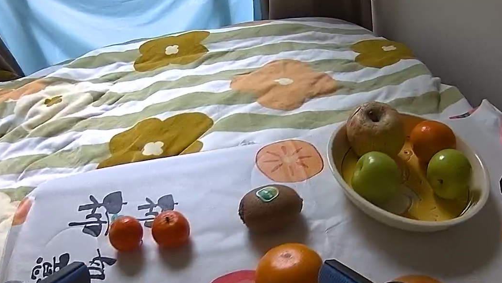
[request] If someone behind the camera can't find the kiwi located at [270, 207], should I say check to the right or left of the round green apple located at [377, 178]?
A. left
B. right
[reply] A
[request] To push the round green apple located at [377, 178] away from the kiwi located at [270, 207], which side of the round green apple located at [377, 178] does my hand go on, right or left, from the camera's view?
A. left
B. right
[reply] A
